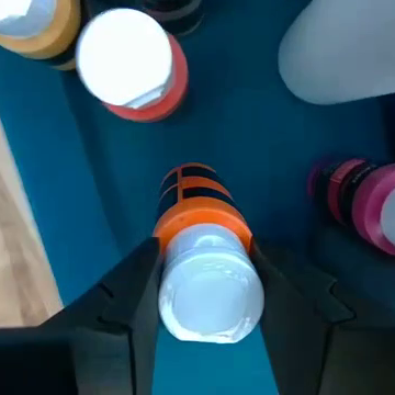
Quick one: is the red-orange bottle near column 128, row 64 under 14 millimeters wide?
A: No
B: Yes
A

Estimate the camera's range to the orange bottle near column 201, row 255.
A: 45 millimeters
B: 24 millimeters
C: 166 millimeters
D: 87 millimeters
D

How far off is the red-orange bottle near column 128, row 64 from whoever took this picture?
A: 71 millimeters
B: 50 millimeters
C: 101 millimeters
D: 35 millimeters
C

